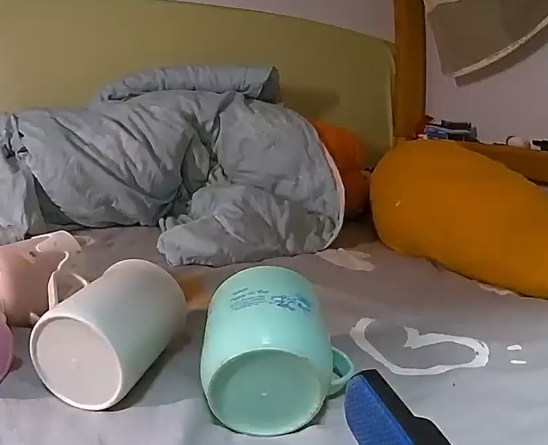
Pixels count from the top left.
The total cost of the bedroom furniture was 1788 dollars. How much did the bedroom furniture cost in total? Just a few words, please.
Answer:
1788 dollars
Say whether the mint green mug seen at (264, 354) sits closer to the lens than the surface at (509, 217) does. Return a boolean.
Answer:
True
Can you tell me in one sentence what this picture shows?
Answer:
Several mugs lie on their sides on a grey patterned bed sheet, with a bunched-up grey duvet and a big orange-yellow cushion behind them.
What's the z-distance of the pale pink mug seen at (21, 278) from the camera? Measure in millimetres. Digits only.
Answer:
321
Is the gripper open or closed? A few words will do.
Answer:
Can't tell; only one blue-and-black tip shows.
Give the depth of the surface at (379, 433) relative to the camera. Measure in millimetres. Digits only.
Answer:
92
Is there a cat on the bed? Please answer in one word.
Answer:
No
